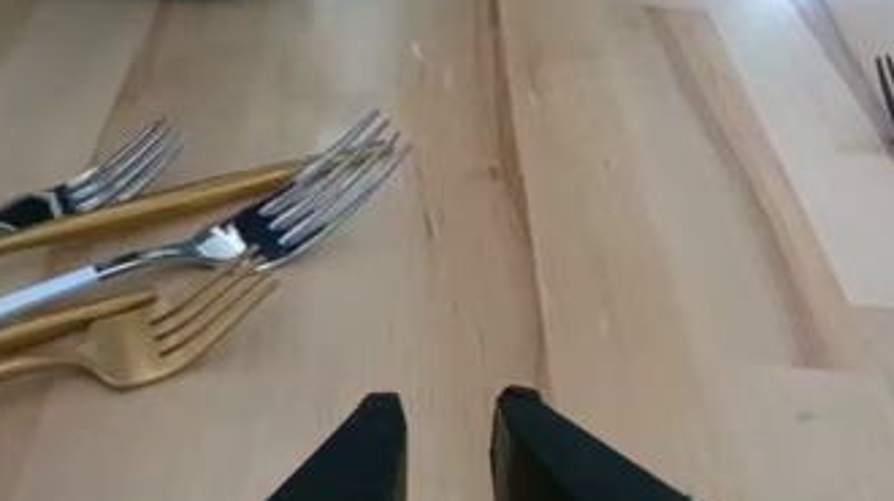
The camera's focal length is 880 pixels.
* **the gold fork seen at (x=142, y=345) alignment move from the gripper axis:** 7 cm left / 4 cm down.
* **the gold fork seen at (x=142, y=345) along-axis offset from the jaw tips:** 11 cm.
